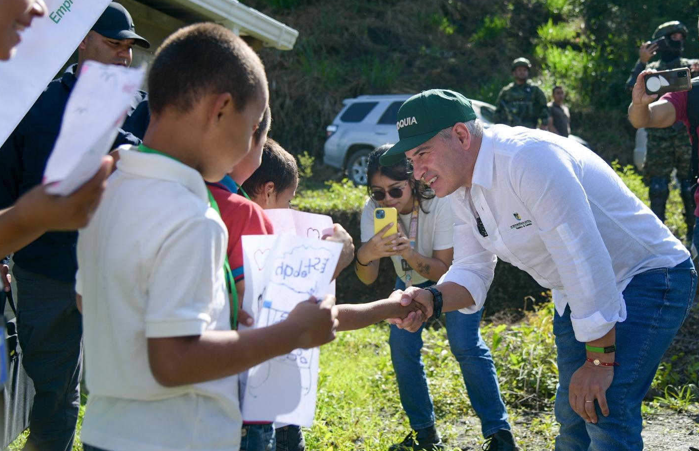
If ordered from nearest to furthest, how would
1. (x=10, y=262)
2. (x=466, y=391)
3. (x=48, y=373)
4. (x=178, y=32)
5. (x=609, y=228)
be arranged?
(x=178, y=32), (x=609, y=228), (x=48, y=373), (x=10, y=262), (x=466, y=391)

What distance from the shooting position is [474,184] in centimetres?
299

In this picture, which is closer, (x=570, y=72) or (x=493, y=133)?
(x=493, y=133)

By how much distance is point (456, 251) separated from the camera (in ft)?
11.5

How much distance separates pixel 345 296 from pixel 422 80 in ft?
47.8

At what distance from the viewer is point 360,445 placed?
4414 mm

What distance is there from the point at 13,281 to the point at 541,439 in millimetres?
3427

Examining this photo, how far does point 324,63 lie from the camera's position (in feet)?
68.0

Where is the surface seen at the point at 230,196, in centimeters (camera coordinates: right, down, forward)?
(-36, -9, 209)

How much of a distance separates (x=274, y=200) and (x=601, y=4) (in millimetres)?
20013

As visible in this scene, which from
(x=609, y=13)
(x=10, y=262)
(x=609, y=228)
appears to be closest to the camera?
(x=609, y=228)

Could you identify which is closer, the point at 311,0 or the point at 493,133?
the point at 493,133

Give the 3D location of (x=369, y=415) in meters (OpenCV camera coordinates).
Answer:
(0.15, 1.38, 5.02)

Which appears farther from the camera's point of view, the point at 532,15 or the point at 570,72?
the point at 532,15

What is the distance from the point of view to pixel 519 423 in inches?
187

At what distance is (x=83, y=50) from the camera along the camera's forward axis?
372 cm

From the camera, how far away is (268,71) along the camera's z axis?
72.1 ft

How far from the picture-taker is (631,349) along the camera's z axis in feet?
9.18

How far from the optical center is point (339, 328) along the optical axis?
266 cm

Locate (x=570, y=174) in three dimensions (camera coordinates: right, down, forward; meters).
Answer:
(0.87, -0.20, 2.71)

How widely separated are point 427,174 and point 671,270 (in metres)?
1.11

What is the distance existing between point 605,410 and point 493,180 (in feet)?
3.37

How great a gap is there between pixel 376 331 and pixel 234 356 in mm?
5522
